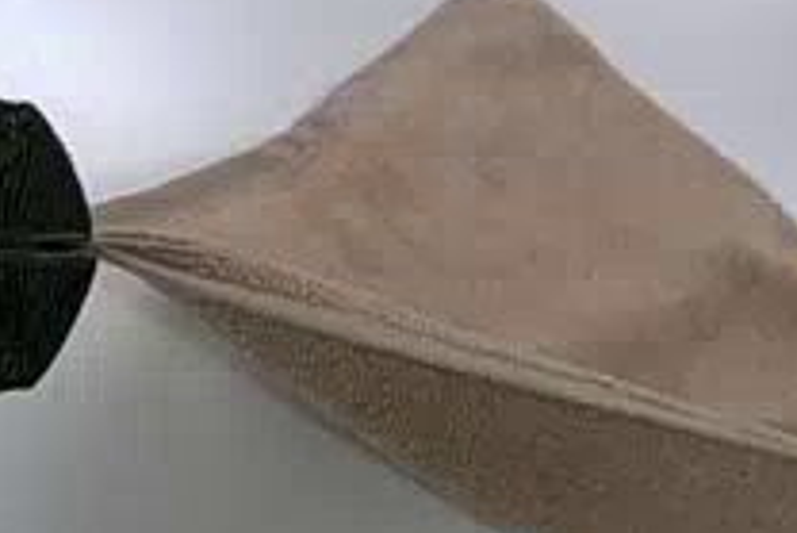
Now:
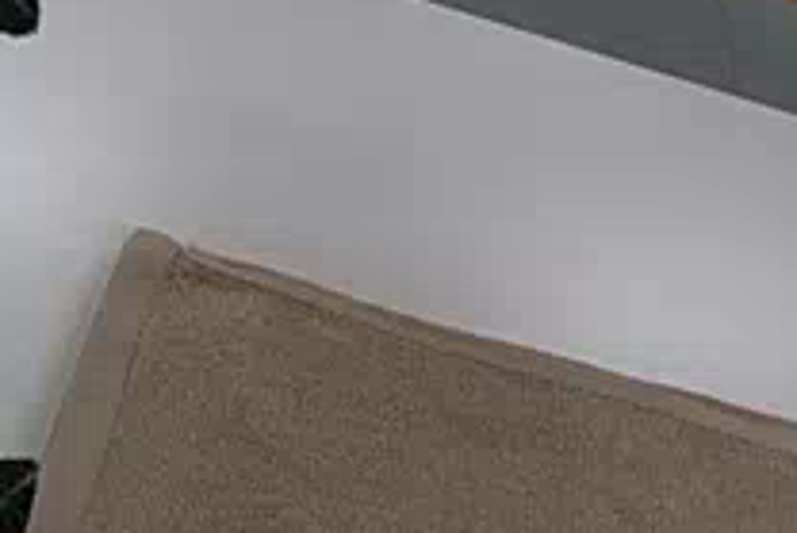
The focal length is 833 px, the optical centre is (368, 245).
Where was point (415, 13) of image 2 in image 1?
out of view
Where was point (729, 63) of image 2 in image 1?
out of view
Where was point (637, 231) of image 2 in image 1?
out of view
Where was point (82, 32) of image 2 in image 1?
out of view
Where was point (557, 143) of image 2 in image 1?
out of view
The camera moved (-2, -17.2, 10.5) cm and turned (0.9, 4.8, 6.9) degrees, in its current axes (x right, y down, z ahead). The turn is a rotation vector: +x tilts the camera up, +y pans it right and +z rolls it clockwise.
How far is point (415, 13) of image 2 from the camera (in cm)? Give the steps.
Same point in image 1: out of view, so can't triangulate
Estimated depth ≈ 40.6 cm
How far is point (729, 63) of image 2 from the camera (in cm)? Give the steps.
Same point in image 1: out of view, so can't triangulate
Estimated depth ≈ 188.4 cm
